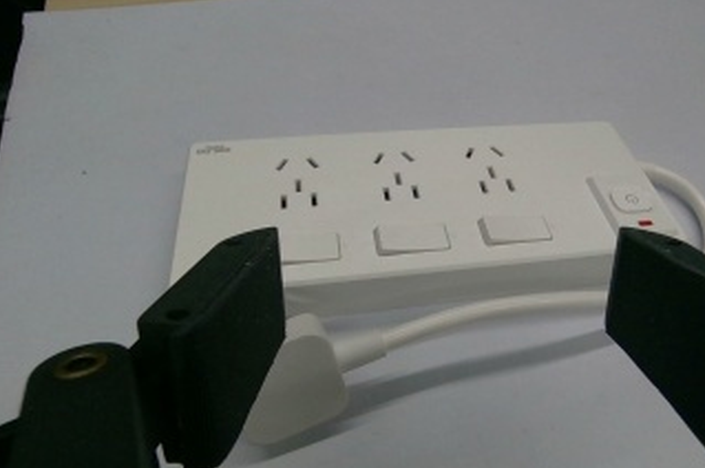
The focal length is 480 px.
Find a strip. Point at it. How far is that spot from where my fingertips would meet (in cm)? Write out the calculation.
Where the fingertips would meet: pixel (456, 285), depth ≈ 11.4 cm
Strip: pixel (412, 204), depth ≈ 20.8 cm
Ahead = object depth - fingertip depth = 20.8 - 11.4 = 9.4 cm
Right of the fingertips ≈ -1.1 cm
Down from the fingertips ≈ -2.9 cm
Distance = √(ahead² + right² + down²) = √(9.4² + (-1.1)² + (-2.9)²) = 9.9 cm
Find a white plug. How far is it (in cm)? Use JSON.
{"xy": [299, 387], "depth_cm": 15.5}
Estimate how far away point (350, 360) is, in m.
0.162
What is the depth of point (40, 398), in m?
0.061
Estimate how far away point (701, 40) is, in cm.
36.3
